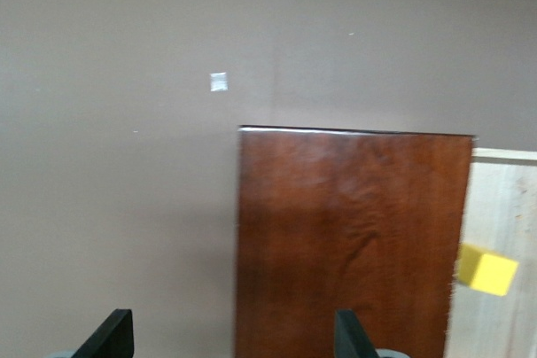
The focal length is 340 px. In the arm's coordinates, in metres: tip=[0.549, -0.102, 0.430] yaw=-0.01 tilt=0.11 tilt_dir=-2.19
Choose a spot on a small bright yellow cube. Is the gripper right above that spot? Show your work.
Small bright yellow cube: pixel (488, 272)
Spot straight below the gripper: (259, 210)
Offset right in the picture ~ 0.288 m
Offset up in the picture ~ -0.096 m
Picture right, in the arm's axes = (cos(yaw), sin(yaw)) = (cos(-0.01), sin(-0.01)) = (1.000, -0.010)
Picture up, in the arm's axes = (-sin(yaw), cos(yaw)) = (0.010, 1.000)
Move = offset right * picture right + offset up * picture up = 0.288 * (1.000, -0.010) + (-0.096) * (0.010, 1.000) = (0.287, -0.099) m
Target = tip + move = (0.549, -0.102) + (0.287, -0.099) = (0.836, -0.201) m
Length of the move = sqrt(0.287**2 + (-0.099)**2) = 0.304 m
Lined up (within 0.02 m)? 0.304 >= 0.02, so no
